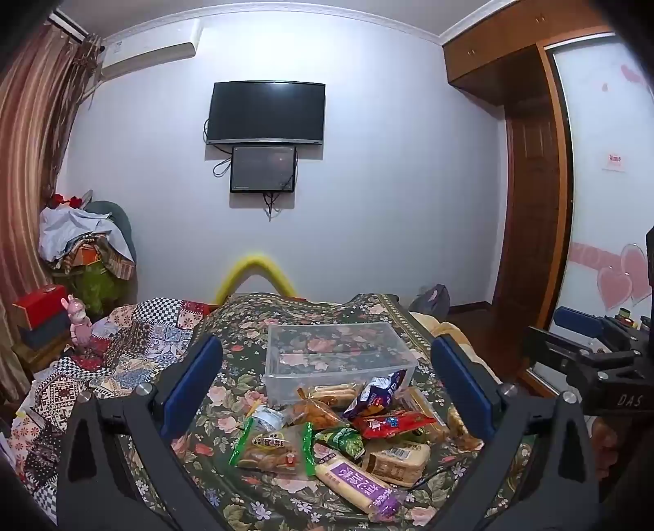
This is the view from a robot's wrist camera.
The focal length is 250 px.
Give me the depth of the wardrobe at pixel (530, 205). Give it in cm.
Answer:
157.3 centimeters
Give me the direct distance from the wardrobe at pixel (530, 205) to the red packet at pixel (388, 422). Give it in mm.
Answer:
2229 millimeters
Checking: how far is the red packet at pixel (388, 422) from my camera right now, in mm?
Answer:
253 millimeters
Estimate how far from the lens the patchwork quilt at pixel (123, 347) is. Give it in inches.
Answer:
26.1 inches
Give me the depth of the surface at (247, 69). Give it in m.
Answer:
1.266 meters
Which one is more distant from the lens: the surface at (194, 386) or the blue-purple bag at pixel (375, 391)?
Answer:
The blue-purple bag at pixel (375, 391)
